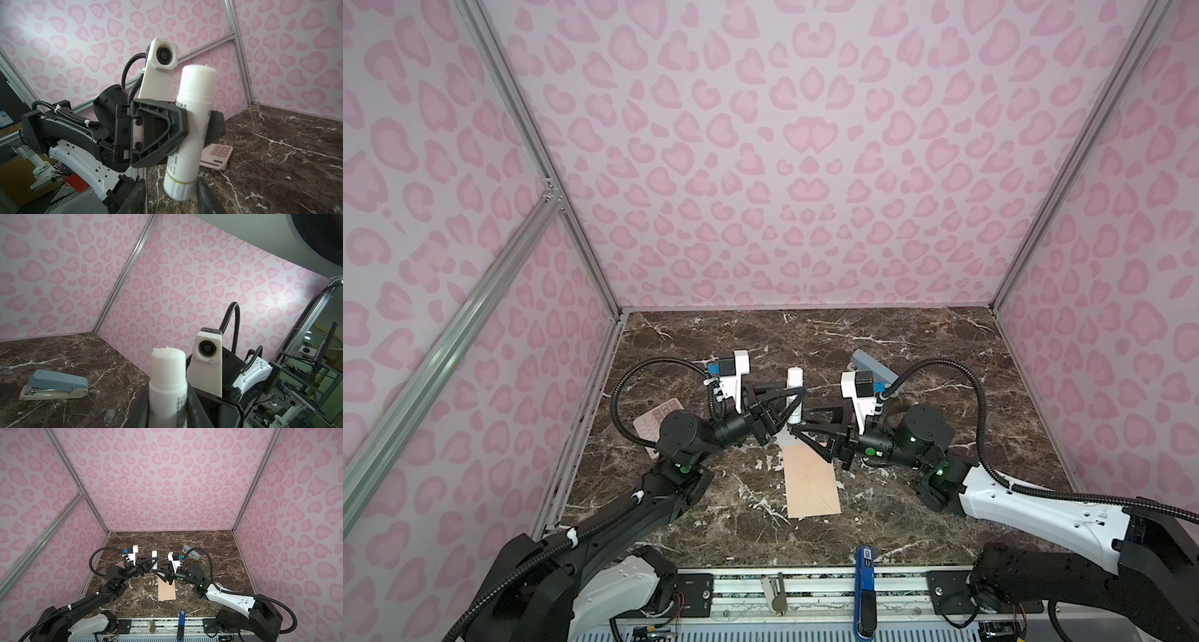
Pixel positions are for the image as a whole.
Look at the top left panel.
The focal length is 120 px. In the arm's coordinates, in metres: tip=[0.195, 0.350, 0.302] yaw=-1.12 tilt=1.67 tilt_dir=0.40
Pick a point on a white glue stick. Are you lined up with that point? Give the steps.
White glue stick: at (191, 129)
Where the gripper would land if lowered vertically: (169, 176)
Offset right in the image ≈ 0.029 m
Offset up in the image ≈ -0.004 m
Image right, in the arm's axes = (cos(yaw), sin(yaw)) = (cos(-1.12), sin(-1.12)) = (0.436, -0.900)
Image up, in the arm's axes = (-sin(yaw), cos(yaw)) = (0.900, 0.436)
Move = offset right * image right + offset up * image up = 0.029 * (0.436, -0.900) + (-0.004) * (0.900, 0.436) = (0.009, -0.028) m
New position = tip + move = (0.195, 0.350) + (0.009, -0.028) = (0.204, 0.322) m
Length of the move = sqrt(0.009^2 + (-0.028)^2) = 0.029 m
Lined up (within 0.02 m)? 0.029 >= 0.02, so no
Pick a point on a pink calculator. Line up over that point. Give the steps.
Pink calculator: at (217, 154)
Where the gripper would land if lowered vertically: (169, 176)
Offset right in the image ≈ 0.075 m
Offset up in the image ≈ 0.307 m
Image right, in the arm's axes = (cos(yaw), sin(yaw)) = (cos(-1.12), sin(-1.12)) = (0.436, -0.900)
Image up, in the arm's axes = (-sin(yaw), cos(yaw)) = (0.900, 0.436)
Move = offset right * image right + offset up * image up = 0.075 * (0.436, -0.900) + 0.307 * (0.900, 0.436) = (0.309, 0.066) m
New position = tip + move = (0.195, 0.350) + (0.309, 0.066) = (0.504, 0.416) m
Length of the move = sqrt(0.309^2 + 0.066^2) = 0.316 m
Lined up before the move (within 0.02 m)? 0.316 >= 0.02, so no
